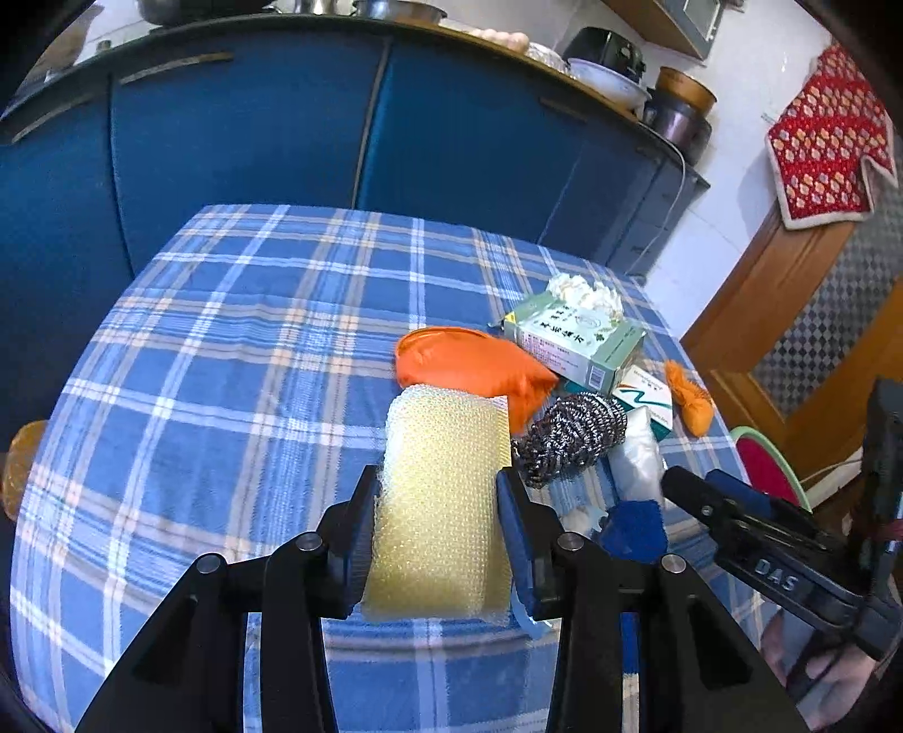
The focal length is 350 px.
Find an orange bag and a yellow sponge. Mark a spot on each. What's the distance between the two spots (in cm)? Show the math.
Orange bag: at (450, 357), depth ≈ 19.2 cm
Yellow sponge: at (440, 561), depth ≈ 9.7 cm
Offset in the image plane ≈ 6.9 cm
Depth offset = 19.2 - 9.7 = 9.5 cm
Straight-line distance = sqrt(offset in the image plane^2 + depth offset^2) = sqrt(6.9^2 + 9.5^2) = 11.7 cm
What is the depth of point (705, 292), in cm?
105.0
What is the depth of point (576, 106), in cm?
48.7
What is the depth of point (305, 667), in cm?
4.1
